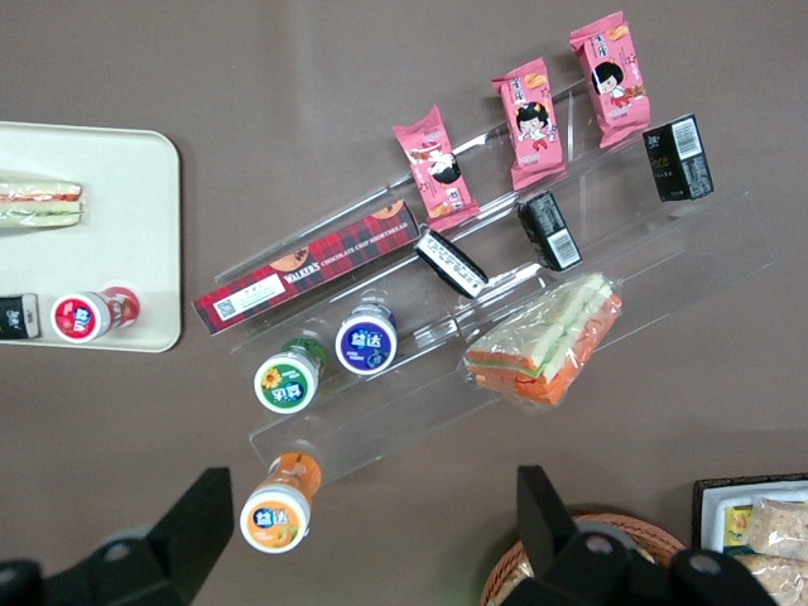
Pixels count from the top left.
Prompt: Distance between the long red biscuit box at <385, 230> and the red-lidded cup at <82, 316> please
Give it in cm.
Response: 34.1 cm

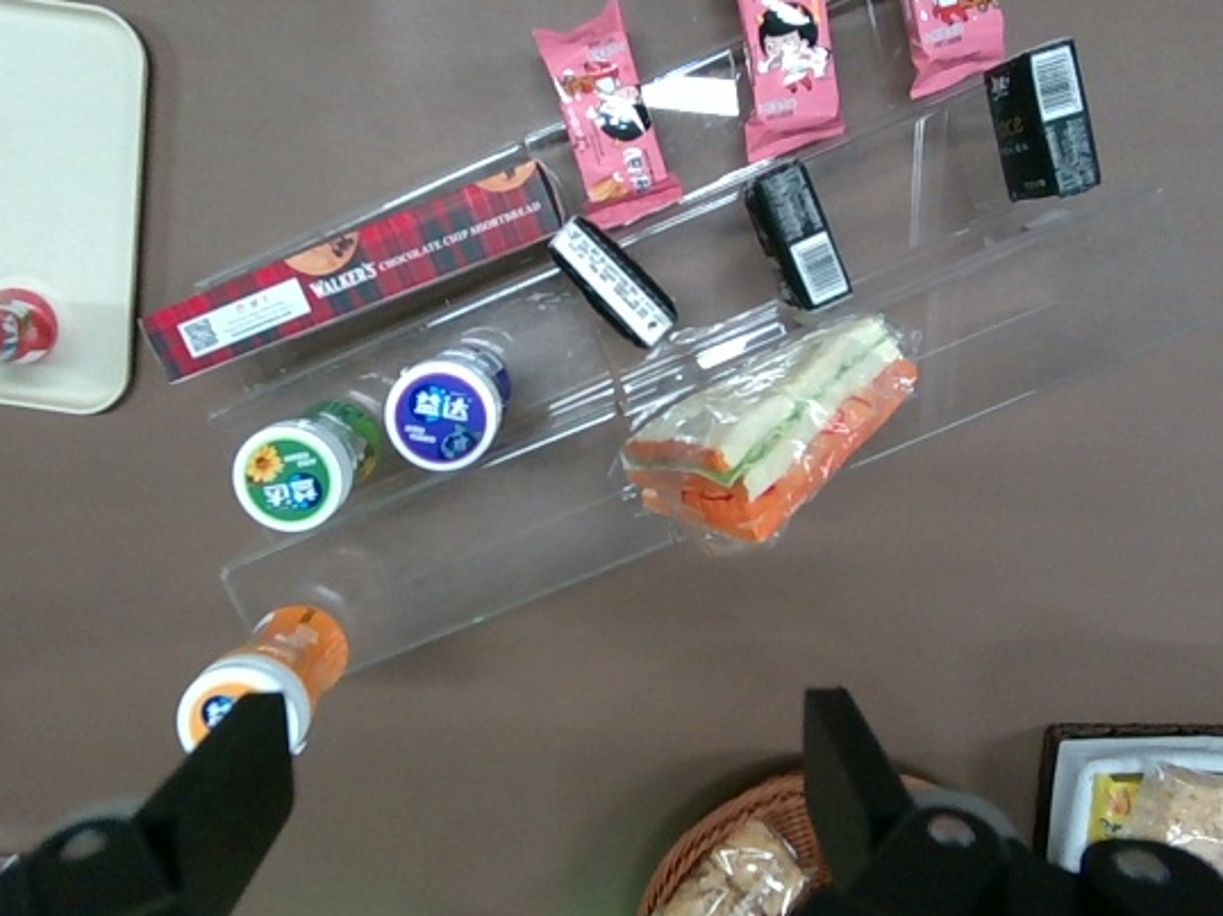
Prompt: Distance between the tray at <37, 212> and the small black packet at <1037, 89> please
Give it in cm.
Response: 61.0 cm

